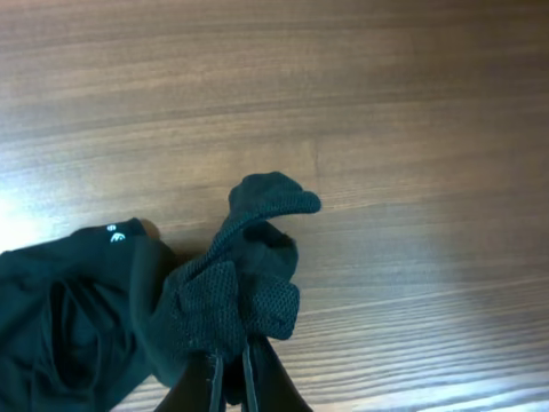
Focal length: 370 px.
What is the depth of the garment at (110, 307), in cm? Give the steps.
Actual size ≈ 19.6 cm
Opposite edges: (86, 228), (135, 385)
Size in the image = √((135 − 86)² + (385 − 228)²) = 164 px
Depth = focal length × actual size ÷ size in the image = 370 × 19.6 ÷ 164 = 44.2 cm
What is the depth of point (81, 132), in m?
0.50
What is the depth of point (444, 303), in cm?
45.8
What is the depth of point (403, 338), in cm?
44.8
